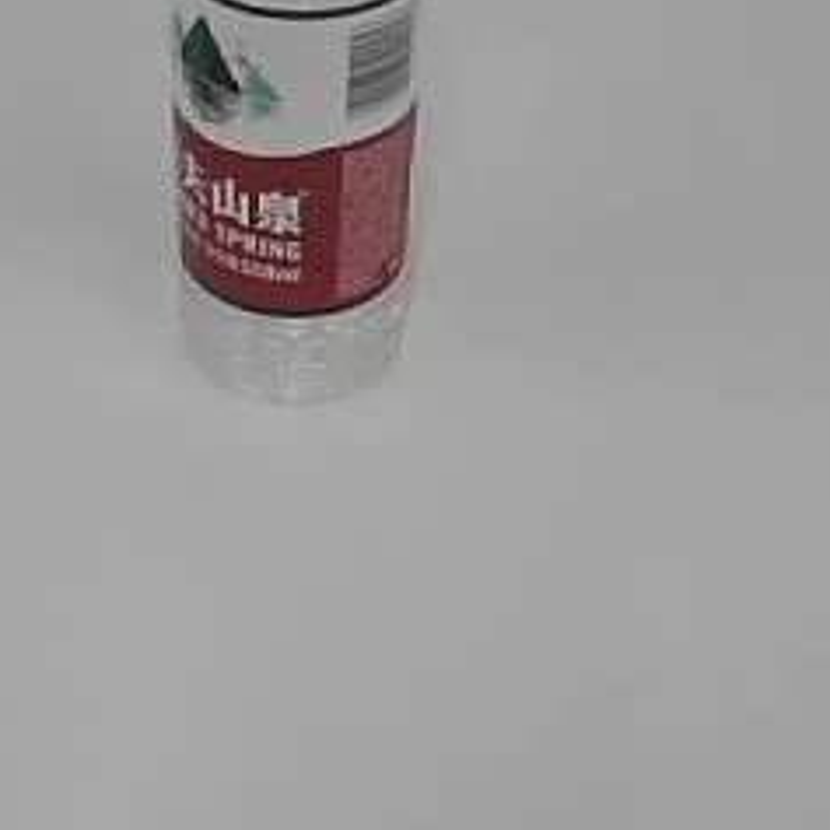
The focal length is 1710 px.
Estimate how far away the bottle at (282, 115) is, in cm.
42.4
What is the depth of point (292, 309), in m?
0.454
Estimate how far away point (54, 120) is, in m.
0.559
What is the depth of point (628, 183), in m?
0.552
